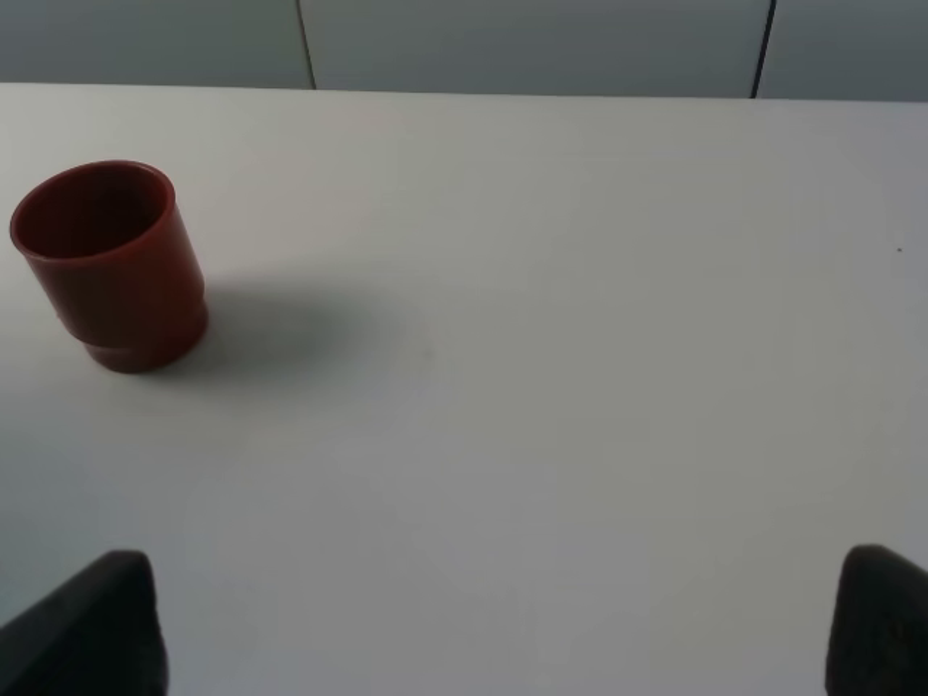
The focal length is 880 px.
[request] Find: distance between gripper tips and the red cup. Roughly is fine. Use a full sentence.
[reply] Distance from the claw tips to the red cup is estimated at 39 cm.
